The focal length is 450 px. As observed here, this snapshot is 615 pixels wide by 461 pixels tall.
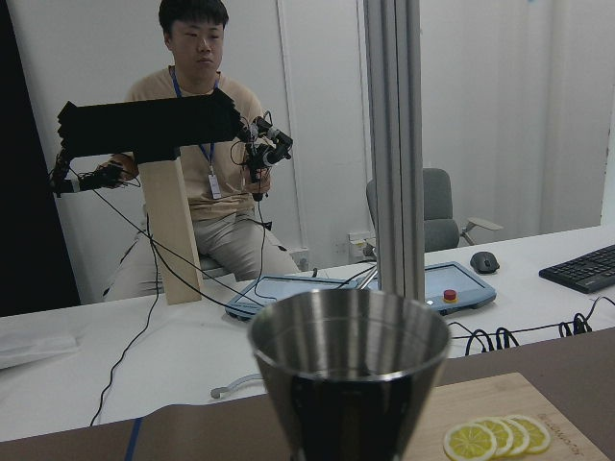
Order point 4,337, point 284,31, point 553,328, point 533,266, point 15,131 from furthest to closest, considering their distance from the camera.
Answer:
point 284,31 > point 15,131 > point 533,266 > point 4,337 > point 553,328

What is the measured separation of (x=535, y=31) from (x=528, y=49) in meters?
0.090

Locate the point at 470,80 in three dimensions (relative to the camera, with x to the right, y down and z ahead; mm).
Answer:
(944, -890, 2596)

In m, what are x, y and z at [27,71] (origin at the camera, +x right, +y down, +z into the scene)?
(-1.346, -0.776, 2.132)

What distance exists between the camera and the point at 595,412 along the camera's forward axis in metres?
0.568

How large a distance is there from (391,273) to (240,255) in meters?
0.976

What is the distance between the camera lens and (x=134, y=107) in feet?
3.529

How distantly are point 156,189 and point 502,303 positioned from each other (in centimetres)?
90.2

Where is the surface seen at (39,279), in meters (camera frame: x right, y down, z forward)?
(-1.364, 0.234, 2.269)

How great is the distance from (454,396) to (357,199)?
83.06 inches

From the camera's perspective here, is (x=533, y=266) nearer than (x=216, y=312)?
No

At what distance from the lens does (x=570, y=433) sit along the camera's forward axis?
519mm

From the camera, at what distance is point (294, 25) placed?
2.320m

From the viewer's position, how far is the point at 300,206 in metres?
2.600

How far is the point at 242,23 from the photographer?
2277 millimetres

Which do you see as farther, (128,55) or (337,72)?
(337,72)

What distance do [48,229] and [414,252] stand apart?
215.8cm

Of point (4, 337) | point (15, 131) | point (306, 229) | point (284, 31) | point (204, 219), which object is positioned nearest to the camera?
point (4, 337)

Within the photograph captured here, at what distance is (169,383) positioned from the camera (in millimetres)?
893

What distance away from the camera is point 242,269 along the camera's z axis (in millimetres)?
1525

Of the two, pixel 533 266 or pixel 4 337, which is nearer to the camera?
pixel 4 337

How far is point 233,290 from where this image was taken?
1.280 meters

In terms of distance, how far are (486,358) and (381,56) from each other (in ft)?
1.560
